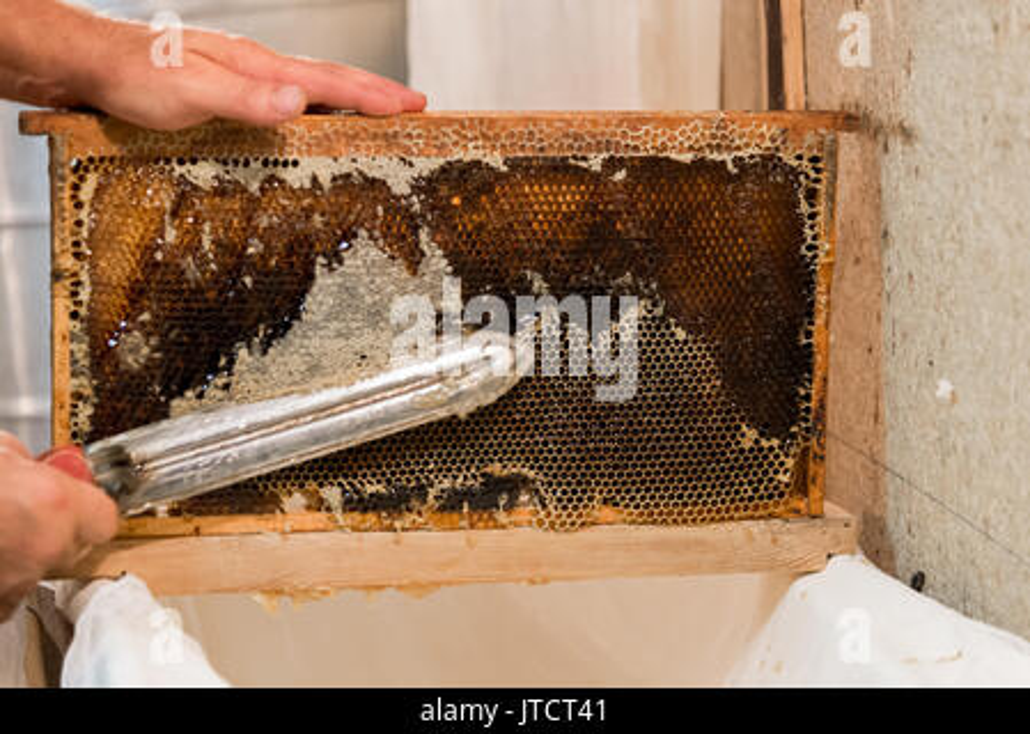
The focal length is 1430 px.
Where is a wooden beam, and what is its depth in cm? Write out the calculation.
Pixel: (469, 556)
Edges: (76, 569), (854, 542)
Apparent span = √((854 - 76)² + (569 - 542)²) = 778 px
True span ≈ 45.5 cm
Distance = focal length × true span / apparent span = 1430 × 45.5 / 778 = 83.6 cm
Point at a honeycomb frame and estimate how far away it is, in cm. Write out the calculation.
Pixel: (450, 147)
Edges: (58, 264), (829, 251)
Apparent span = √((829 - 58)² + (264 - 251)²) = 771 px
True span ≈ 43.5 cm
Distance = focal length × true span / apparent span = 1430 × 43.5 / 771 = 80.7 cm
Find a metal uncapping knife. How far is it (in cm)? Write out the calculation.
Pixel: (292, 427)
Edges: (95, 478), (512, 368)
Apparent span = √((512 - 95)² + (478 - 368)²) = 431 px
True span ≈ 23.9 cm
Distance = focal length × true span / apparent span = 1430 × 23.9 / 431 = 79.3 cm
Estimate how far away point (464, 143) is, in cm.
80.4
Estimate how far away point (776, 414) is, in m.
0.843
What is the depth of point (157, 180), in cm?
80.2
